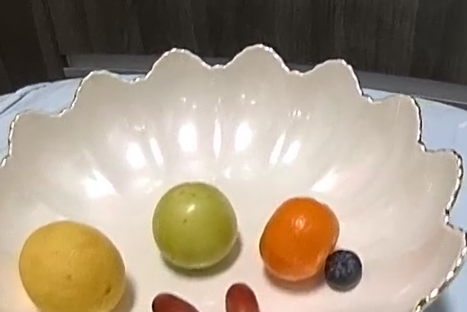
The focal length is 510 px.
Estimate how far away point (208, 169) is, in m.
0.353
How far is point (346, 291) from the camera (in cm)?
27.2
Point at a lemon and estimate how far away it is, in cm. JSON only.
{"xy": [70, 269], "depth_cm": 22.4}
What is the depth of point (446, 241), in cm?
23.0
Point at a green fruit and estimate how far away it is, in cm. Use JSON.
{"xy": [193, 223], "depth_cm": 26.4}
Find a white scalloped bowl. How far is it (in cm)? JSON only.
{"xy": [266, 132], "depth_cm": 35.2}
